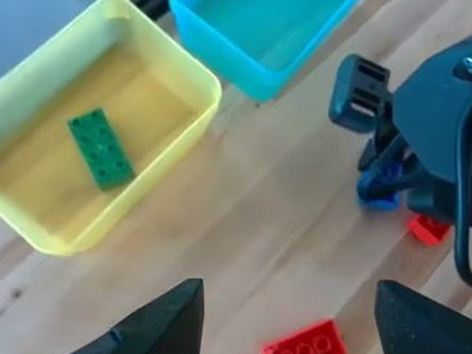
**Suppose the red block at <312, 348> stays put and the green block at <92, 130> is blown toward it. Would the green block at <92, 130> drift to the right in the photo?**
yes

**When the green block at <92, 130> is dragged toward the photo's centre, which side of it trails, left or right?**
left

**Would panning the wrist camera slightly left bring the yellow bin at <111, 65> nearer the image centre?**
yes

